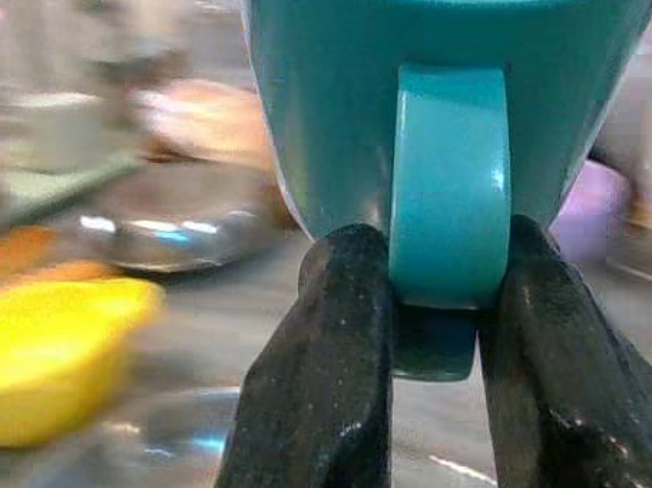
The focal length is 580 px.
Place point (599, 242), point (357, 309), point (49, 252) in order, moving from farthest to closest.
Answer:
point (49, 252)
point (599, 242)
point (357, 309)

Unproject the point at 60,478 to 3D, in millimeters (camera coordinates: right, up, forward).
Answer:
(-117, -104, 278)

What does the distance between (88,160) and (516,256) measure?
74.2cm

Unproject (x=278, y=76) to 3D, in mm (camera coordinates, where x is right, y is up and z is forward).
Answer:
(-8, 30, 102)

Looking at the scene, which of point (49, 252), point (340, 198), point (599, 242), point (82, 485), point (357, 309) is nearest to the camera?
point (357, 309)

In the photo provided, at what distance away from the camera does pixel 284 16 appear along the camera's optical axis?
8.6cm

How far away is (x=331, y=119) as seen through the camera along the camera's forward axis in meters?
0.098

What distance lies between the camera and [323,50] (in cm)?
8.5

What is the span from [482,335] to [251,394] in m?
0.036

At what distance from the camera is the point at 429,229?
0.074 meters

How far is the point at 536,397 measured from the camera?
0.199ft

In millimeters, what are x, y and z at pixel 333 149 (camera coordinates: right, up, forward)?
(1, 17, 105)

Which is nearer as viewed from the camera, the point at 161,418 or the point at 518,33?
the point at 518,33

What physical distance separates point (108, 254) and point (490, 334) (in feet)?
1.544

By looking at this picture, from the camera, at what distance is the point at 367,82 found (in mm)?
85

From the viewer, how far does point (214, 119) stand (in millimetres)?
613

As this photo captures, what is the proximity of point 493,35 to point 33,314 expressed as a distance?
0.376m

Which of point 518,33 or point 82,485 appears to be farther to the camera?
point 82,485

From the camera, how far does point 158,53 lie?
0.860m

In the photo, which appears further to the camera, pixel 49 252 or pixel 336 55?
pixel 49 252

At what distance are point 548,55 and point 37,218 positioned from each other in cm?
64.6

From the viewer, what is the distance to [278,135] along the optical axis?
4.82 inches

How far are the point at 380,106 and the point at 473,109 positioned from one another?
0.055ft
